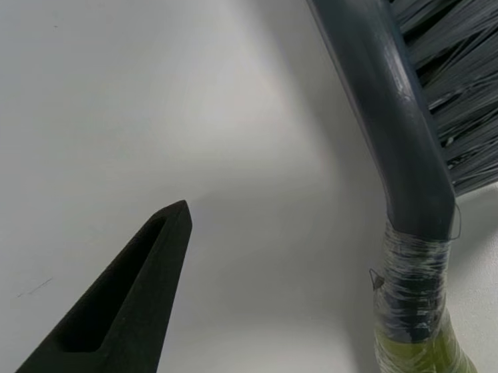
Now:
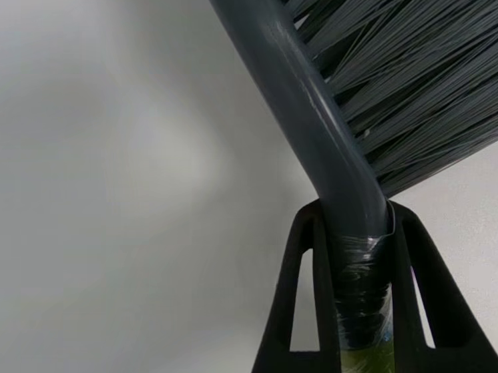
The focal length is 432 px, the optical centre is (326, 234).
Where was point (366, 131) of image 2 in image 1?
moved
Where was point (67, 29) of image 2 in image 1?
out of view
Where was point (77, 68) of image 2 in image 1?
out of view
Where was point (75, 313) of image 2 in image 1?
out of view
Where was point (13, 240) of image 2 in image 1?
out of view
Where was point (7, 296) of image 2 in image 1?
out of view
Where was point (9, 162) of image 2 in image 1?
out of view
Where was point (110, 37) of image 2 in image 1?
out of view
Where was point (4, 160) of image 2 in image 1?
out of view
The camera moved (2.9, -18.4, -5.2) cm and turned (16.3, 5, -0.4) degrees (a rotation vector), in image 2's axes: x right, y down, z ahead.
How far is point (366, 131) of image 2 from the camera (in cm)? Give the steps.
Match in image 1: it moved, so can't triangulate
Estimated depth ≈ 11.3 cm
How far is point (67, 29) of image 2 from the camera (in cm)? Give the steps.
Match in image 1: out of view, so can't triangulate
Estimated depth ≈ 18.1 cm
